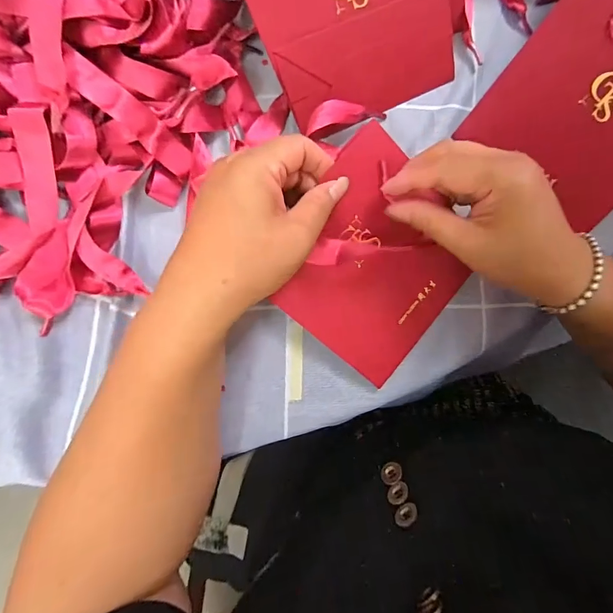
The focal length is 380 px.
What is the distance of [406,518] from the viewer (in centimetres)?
23.6

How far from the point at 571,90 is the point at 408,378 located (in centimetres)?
25.1

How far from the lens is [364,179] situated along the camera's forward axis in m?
0.244

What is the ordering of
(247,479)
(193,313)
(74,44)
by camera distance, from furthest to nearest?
(247,479) > (74,44) > (193,313)

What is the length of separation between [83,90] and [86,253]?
0.353 feet

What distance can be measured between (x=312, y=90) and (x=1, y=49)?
7.54 inches

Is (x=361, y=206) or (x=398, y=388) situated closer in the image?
(x=361, y=206)

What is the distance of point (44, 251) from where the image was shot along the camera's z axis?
283mm

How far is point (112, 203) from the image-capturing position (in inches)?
11.14

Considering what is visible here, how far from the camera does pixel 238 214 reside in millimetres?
192

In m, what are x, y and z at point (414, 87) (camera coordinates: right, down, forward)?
(0.090, -0.180, 0.279)

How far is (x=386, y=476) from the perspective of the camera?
0.267 metres

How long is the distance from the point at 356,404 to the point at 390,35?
11.19 inches

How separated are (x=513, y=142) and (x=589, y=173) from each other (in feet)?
0.217

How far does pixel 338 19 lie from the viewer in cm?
24.4

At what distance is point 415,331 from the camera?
0.285 meters

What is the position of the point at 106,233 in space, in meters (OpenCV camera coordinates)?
(-0.136, -0.053, 0.281)

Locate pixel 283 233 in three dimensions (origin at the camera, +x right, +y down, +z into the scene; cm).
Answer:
(-1.0, -3.9, 19.9)

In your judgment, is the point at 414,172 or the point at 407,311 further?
the point at 407,311

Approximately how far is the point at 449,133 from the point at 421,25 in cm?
8.3

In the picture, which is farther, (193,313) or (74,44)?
(74,44)

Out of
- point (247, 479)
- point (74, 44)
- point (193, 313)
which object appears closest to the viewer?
point (193, 313)

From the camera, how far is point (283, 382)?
296mm
